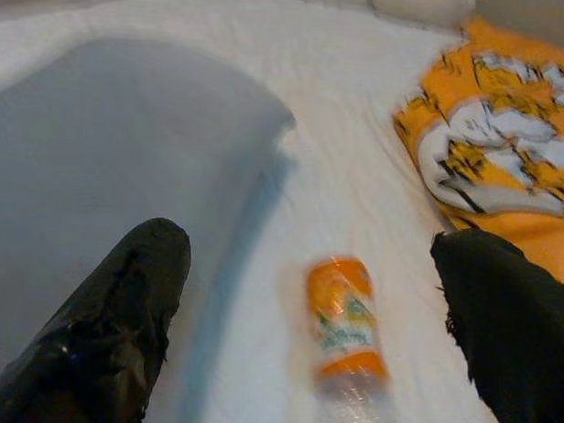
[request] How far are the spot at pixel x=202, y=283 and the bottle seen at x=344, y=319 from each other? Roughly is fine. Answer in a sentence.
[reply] Measured in 3D, the distance from the spot at pixel x=202, y=283 to the bottle seen at x=344, y=319 is 4 inches.
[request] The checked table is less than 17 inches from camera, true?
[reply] The camera can't see the checked table from here.
